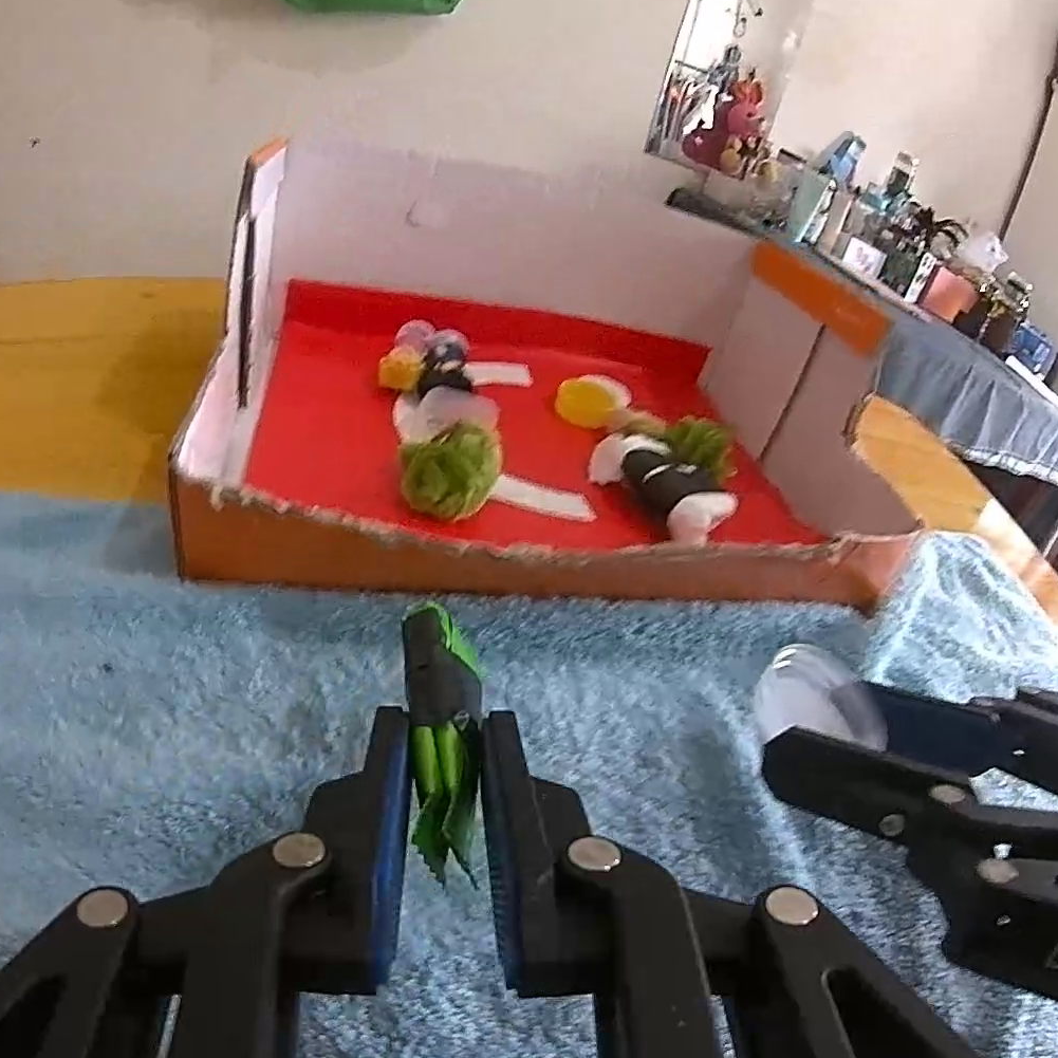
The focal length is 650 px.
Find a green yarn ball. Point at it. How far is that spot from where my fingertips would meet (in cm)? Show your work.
Where the fingertips would meet: pixel (444, 734), depth ≈ 13.1 cm
Green yarn ball: pixel (452, 474), depth ≈ 21.6 cm
Ahead = object depth − fingertip depth = 21.6 − 13.1 = 8.5 cm
Right of the fingertips ≈ 0.3 cm
Down from the fingertips ≈ -6.5 cm
Total distance = √(ahead² + right² + down²) = √(8.5² + 0.3² + (-6.5)²) = 10.7 cm
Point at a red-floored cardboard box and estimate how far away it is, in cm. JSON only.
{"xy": [793, 339], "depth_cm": 29.5}
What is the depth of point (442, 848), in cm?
11.0
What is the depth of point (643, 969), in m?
0.057
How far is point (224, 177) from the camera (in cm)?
101.4
